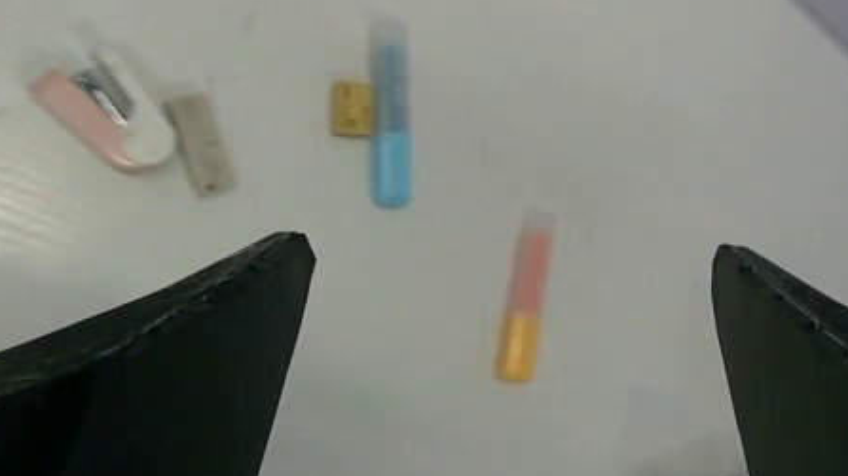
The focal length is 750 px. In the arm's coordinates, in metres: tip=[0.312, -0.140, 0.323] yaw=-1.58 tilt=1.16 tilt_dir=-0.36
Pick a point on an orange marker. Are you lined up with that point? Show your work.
Orange marker: pixel (522, 304)
Where the gripper would land, going straight down: (167, 273)
Error right in the image ≈ 0.218 m
Error up in the image ≈ -0.018 m
Image right, in the arm's axes = (cos(yaw), sin(yaw)) = (cos(-1.58), sin(-1.58)) = (-0.009, -1.000)
Image up, in the arm's axes = (-sin(yaw), cos(yaw)) = (1.000, -0.009)
Move = error right × image right + error up × image up = 0.218 × (-0.009, -1.000) + (-0.018) × (1.000, -0.009) = (-0.020, -0.218) m
New position = tip + move = (0.312, -0.140) + (-0.020, -0.218) = (0.292, -0.358) m
Distance to move = √((-0.020)² + (-0.218)²) = 0.219 m
Lined up (within 0.02 m)? 0.219 ≥ 0.02, so no
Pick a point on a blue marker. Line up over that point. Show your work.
Blue marker: pixel (389, 139)
Where the gripper would land, going straight down: (167, 273)
Error right in the image ≈ 0.116 m
Error up in the image ≈ 0.083 m
Image right, in the arm's axes = (cos(yaw), sin(yaw)) = (cos(-1.58), sin(-1.58)) = (-0.009, -1.000)
Image up, in the arm's axes = (-sin(yaw), cos(yaw)) = (1.000, -0.009)
Move = error right × image right + error up × image up = 0.116 × (-0.009, -1.000) + 0.083 × (1.000, -0.009) = (0.082, -0.117) m
New position = tip + move = (0.312, -0.140) + (0.082, -0.117) = (0.394, -0.257) m
Distance to move = √(0.082² + (-0.117)²) = 0.143 m
Lined up to begin with (within 0.02 m)? 0.143 ≥ 0.02, so no
